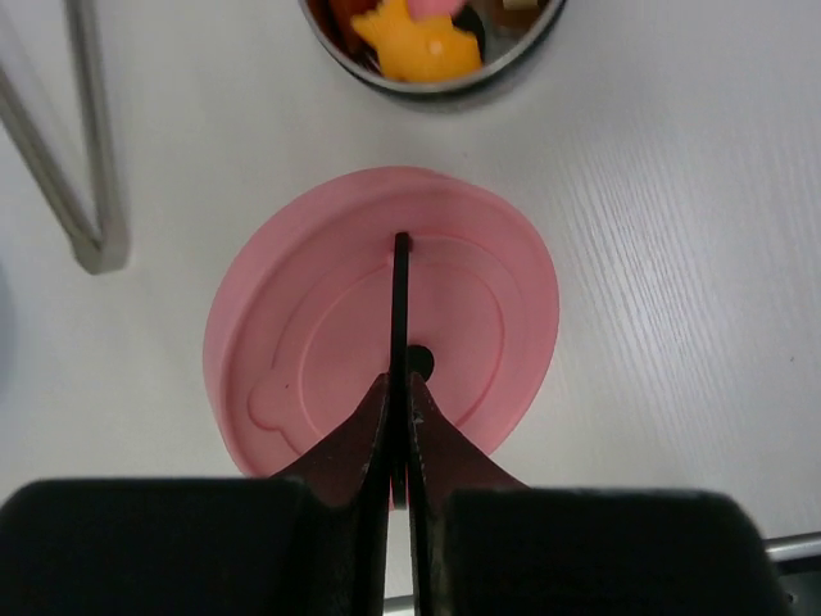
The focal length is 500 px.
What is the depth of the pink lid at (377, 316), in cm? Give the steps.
Real span ~ 11.6 cm
Edge pixels: (206, 332), (558, 300)
Span in the image = sqrt((558 - 206)**2 + (332 - 300)**2) = 353 px
Distance from the camera = focal length * real span / span in the image = 500 * 11.6 / 353 = 16.4 cm
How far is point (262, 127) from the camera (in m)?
0.288
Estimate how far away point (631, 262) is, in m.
0.263
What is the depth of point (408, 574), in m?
0.329
